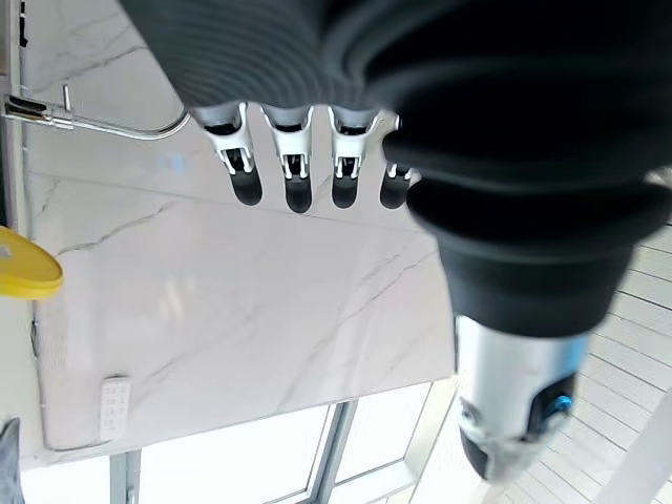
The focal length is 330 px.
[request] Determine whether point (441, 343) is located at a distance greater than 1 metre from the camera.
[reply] Yes.
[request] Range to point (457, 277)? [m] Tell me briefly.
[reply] From where the picture was taken, point (457, 277) is about 0.063 metres away.
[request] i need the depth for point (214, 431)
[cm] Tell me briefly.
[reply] Point (214, 431) sits 112.3 centimetres from the camera.
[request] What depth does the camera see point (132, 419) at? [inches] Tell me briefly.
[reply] In camera coordinates, point (132, 419) has a depth of 37.8 inches.
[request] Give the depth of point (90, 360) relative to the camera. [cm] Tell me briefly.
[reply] The range from the camera to point (90, 360) is 84.9 centimetres.
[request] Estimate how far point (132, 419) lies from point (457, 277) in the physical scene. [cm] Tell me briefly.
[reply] The vector from point (457, 277) to point (132, 419) has a length of 118.2 centimetres.
